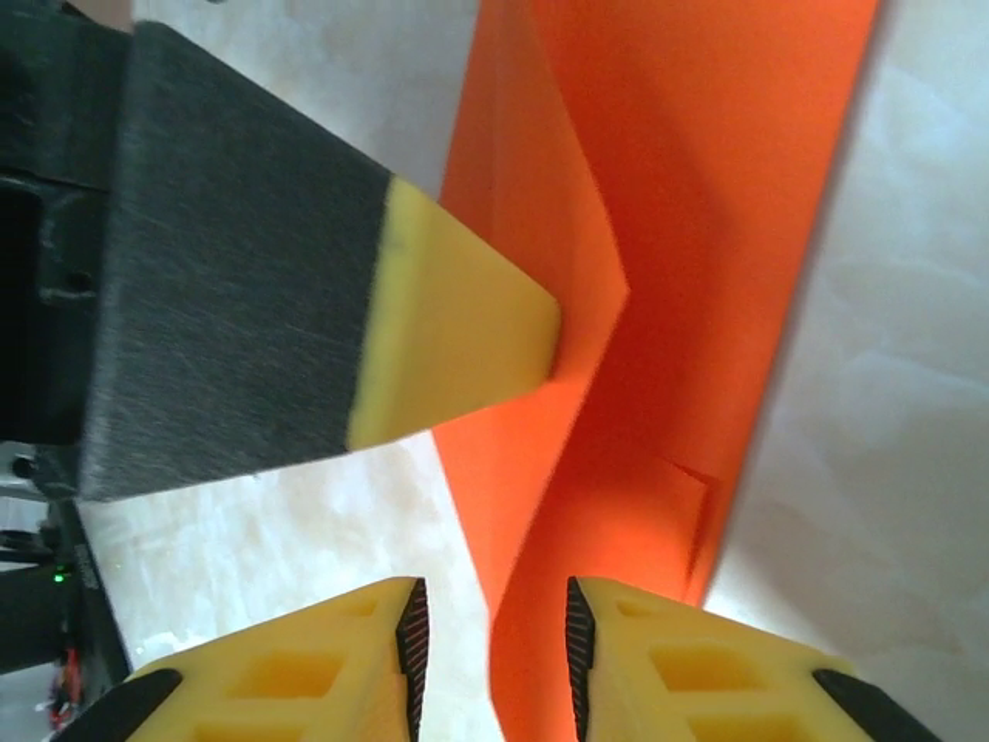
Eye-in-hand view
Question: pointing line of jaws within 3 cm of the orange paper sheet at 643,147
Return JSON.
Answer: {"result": false}

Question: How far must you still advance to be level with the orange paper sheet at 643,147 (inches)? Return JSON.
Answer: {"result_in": 2.3}

